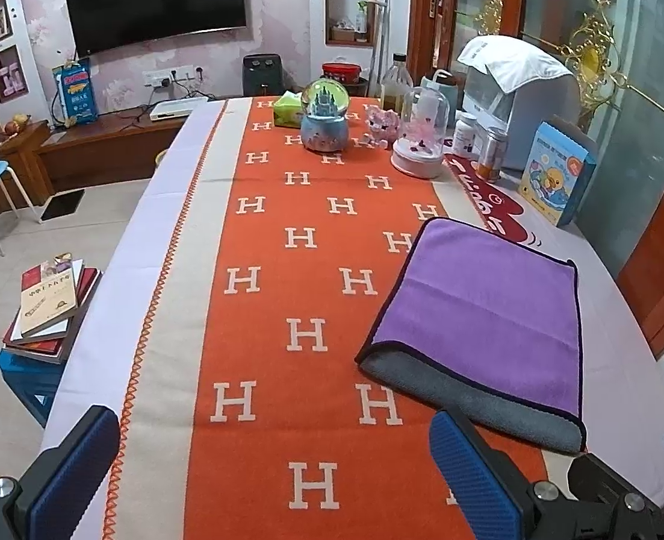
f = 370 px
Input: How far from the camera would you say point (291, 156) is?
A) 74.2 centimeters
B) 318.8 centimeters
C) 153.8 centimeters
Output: A)
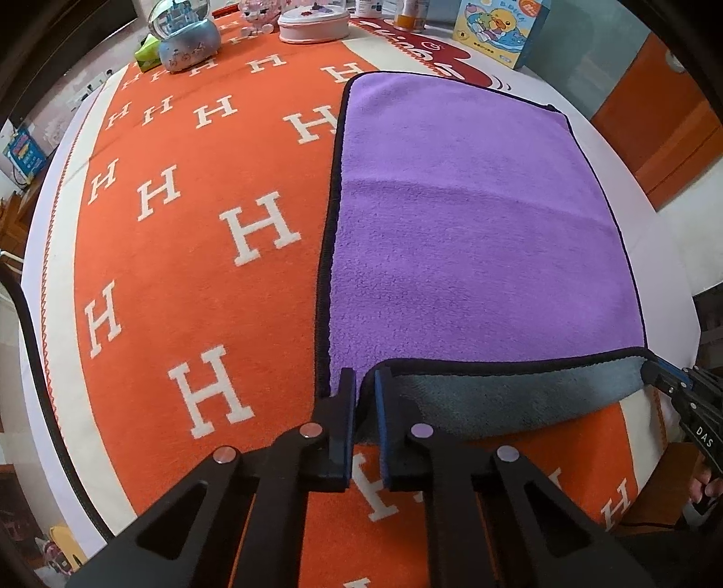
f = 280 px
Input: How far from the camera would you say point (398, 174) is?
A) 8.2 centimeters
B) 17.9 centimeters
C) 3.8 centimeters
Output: B)
